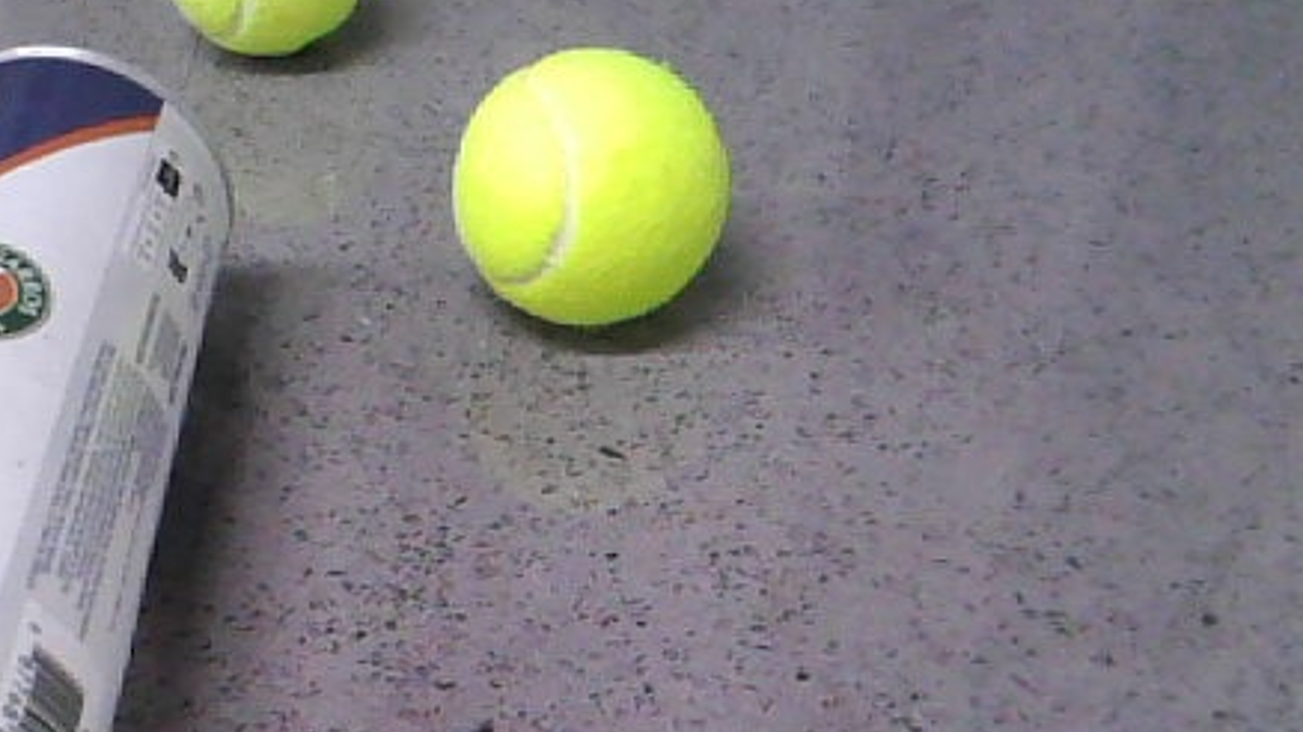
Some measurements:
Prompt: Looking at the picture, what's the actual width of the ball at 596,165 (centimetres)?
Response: roughly 6.6 cm

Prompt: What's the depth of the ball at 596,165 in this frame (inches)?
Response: roughly 13.1 in

